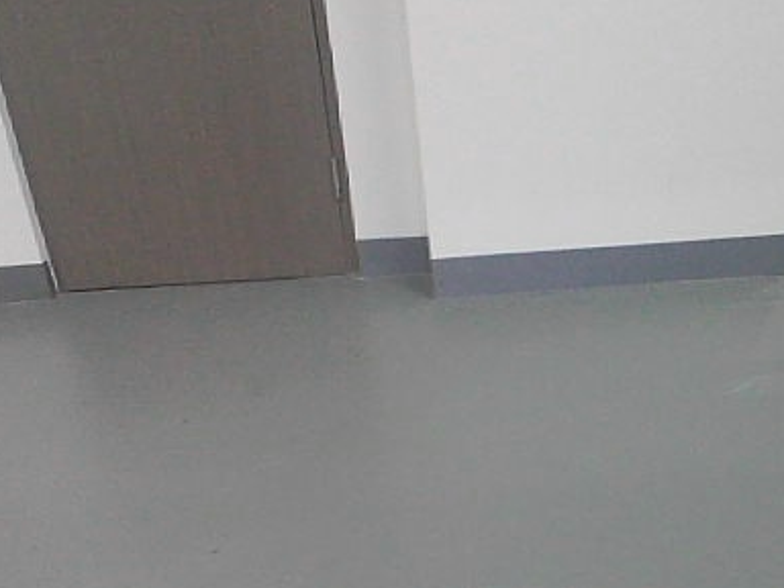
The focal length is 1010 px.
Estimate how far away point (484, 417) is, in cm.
206.5
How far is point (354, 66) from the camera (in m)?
2.681
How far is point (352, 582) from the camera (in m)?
1.581
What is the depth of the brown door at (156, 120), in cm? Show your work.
Real size ≈ 89.4 cm
Edge pixels: (14, 129), (338, 110)
Size in the image = √((338 − 14)² + (129 − 110)²) = 325 px
Depth = focal length × real size / size in the image = 1010 × 89.4 / 325 = 277.8 cm
